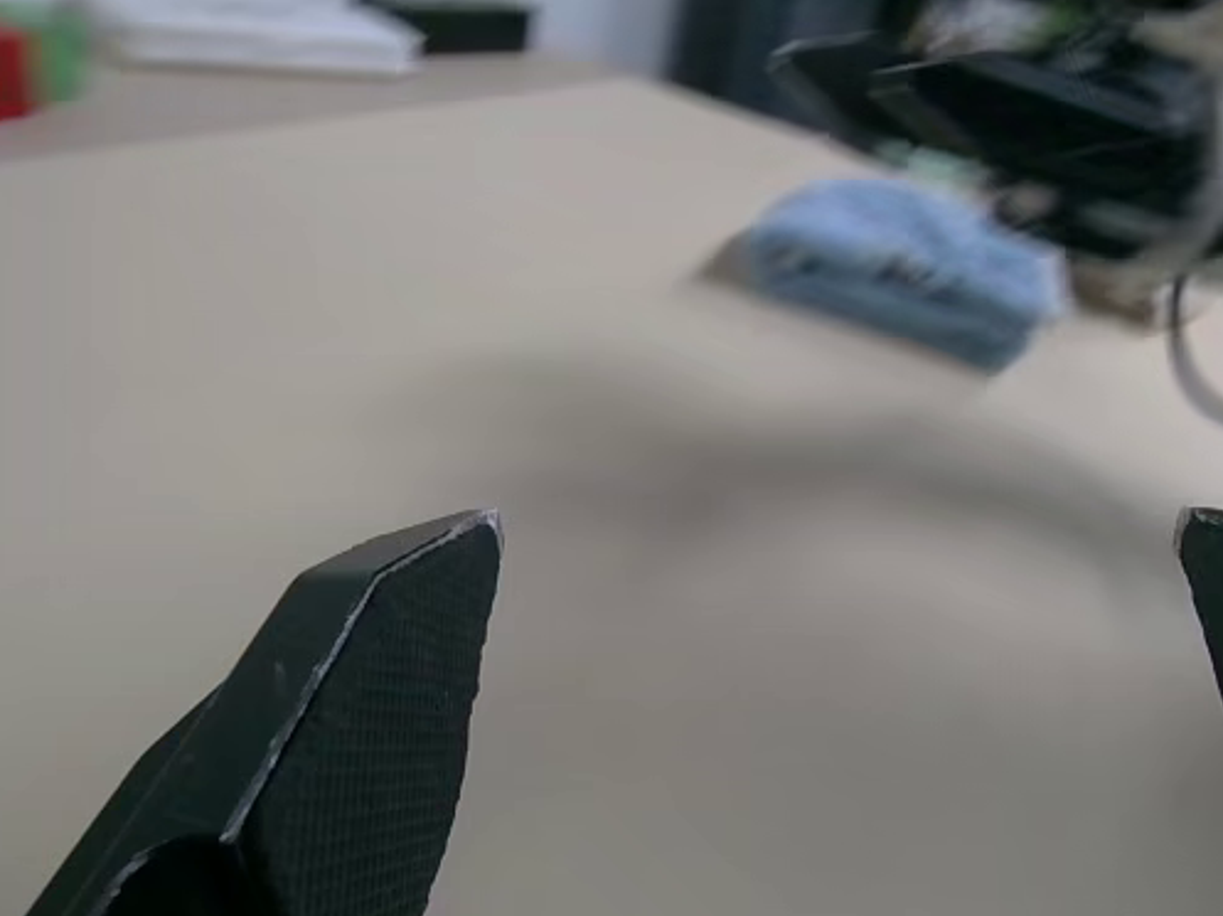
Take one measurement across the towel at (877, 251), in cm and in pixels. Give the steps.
True size ≈ 15.4 cm
Edges: (767, 214), (1058, 314)
Apparent size = sqrt((1058 - 767)^2 + (314 - 214)^2) = 308 px
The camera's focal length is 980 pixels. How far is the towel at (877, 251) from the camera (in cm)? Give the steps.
Depth = focal length * true size / apparent size = 980 * 15.4 / 308 = 49.0 cm
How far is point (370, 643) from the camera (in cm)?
7.3
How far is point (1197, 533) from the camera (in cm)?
9.6
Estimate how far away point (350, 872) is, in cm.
6.7
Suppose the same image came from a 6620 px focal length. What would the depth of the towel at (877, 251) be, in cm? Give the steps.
Depth = focal length * true size / apparent size = 6620 * 15.4 / 308 = 331.0 cm
